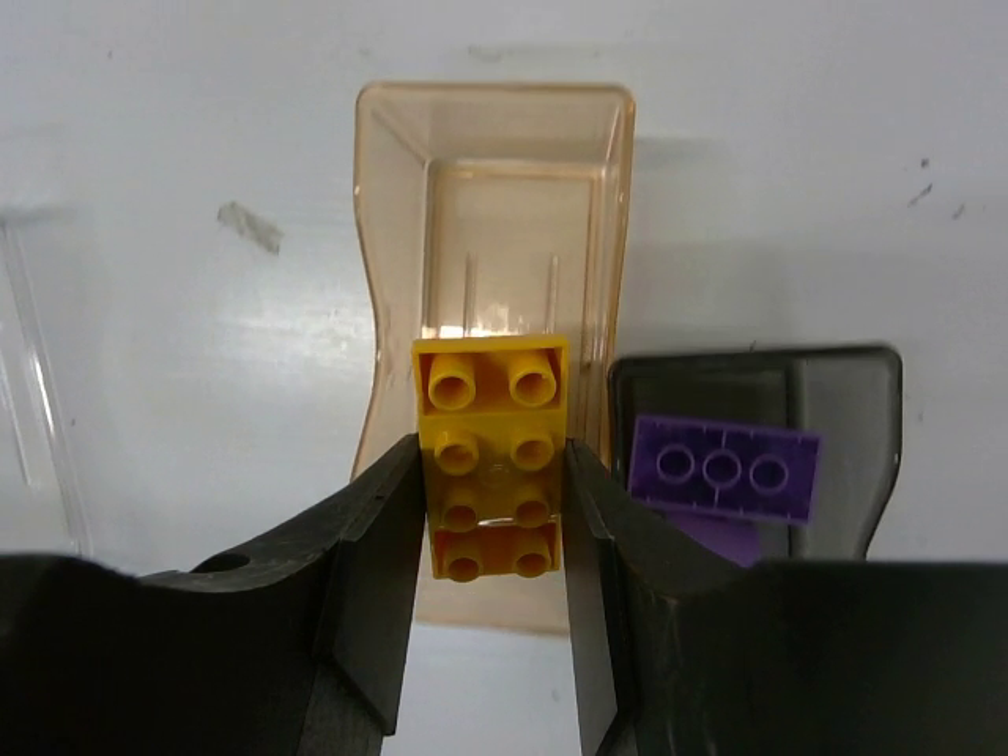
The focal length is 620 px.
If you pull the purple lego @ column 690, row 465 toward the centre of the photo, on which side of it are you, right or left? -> Left.
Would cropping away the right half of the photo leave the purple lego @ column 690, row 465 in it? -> No.
